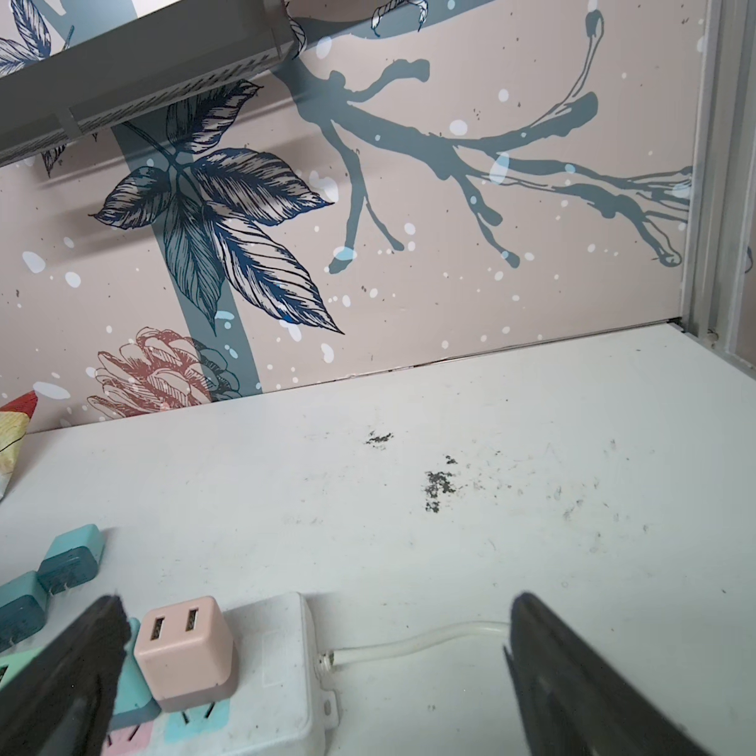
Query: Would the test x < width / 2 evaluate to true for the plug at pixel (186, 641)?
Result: Yes.
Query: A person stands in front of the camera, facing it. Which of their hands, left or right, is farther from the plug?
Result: Left.
